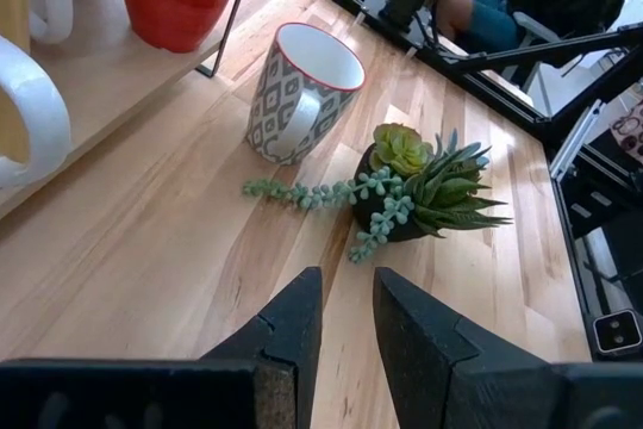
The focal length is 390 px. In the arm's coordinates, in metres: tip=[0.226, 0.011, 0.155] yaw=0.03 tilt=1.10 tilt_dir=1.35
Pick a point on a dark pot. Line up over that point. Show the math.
Dark pot: at (368, 206)
Spot straight below the gripper: (213, 415)
Offset right in the image ≈ 0.100 m
Offset up in the image ≈ 0.171 m
Image right, in the arm's axes = (cos(yaw), sin(yaw)) = (cos(0.03), sin(0.03)) = (1.000, 0.030)
Image up, in the arm's axes = (-sin(yaw), cos(yaw)) = (-0.030, 1.000)
Move = offset right * image right + offset up * image up = 0.100 * (1.000, 0.030) + 0.171 * (-0.030, 1.000) = (0.095, 0.174) m
New position = tip + move = (0.226, 0.011) + (0.095, 0.174) = (0.321, 0.185) m
Distance to move = sqrt(0.095^2 + 0.174^2) = 0.198 m
Lined up already (within 0.02 m)? 0.198 >= 0.02, so no
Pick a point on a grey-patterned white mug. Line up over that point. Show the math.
Grey-patterned white mug: at (297, 91)
Spot straight below the gripper: (213, 415)
Offset right in the image ≈ 0.007 m
Offset up in the image ≈ 0.210 m
Image right, in the arm's axes = (cos(yaw), sin(yaw)) = (cos(0.03), sin(0.03)) = (1.000, 0.030)
Image up, in the arm's axes = (-sin(yaw), cos(yaw)) = (-0.030, 1.000)
Move = offset right * image right + offset up * image up = 0.007 * (1.000, 0.030) + 0.210 * (-0.030, 1.000) = (0.001, 0.210) m
New position = tip + move = (0.226, 0.011) + (0.001, 0.210) = (0.227, 0.221) m
Distance to move = sqrt(0.001^2 + 0.210^2) = 0.210 m
Lined up already (within 0.02 m)? 0.210 >= 0.02, so no
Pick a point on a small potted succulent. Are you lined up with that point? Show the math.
Small potted succulent: at (413, 186)
Spot straight below the gripper: (213, 415)
Offset right in the image ≈ 0.120 m
Offset up in the image ≈ 0.169 m
Image right, in the arm's axes = (cos(yaw), sin(yaw)) = (cos(0.03), sin(0.03)) = (1.000, 0.030)
Image up, in the arm's axes = (-sin(yaw), cos(yaw)) = (-0.030, 1.000)
Move = offset right * image right + offset up * image up = 0.120 * (1.000, 0.030) + 0.169 * (-0.030, 1.000) = (0.115, 0.173) m
New position = tip + move = (0.226, 0.011) + (0.115, 0.173) = (0.341, 0.184) m
Distance to move = sqrt(0.115^2 + 0.173^2) = 0.208 m
Lined up (within 0.02 m)? 0.208 >= 0.02, so no
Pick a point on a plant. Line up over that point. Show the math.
Plant: at (403, 153)
Spot straight below the gripper: (213, 415)
Offset right in the image ≈ 0.116 m
Offset up in the image ≈ 0.209 m
Image right, in the arm's axes = (cos(yaw), sin(yaw)) = (cos(0.03), sin(0.03)) = (1.000, 0.030)
Image up, in the arm's axes = (-sin(yaw), cos(yaw)) = (-0.030, 1.000)
Move = offset right * image right + offset up * image up = 0.116 * (1.000, 0.030) + 0.209 * (-0.030, 1.000) = (0.110, 0.212) m
New position = tip + move = (0.226, 0.011) + (0.110, 0.212) = (0.336, 0.223) m
Distance to move = sqrt(0.110^2 + 0.212^2) = 0.239 m
Lined up already (within 0.02 m)? 0.239 >= 0.02, so no
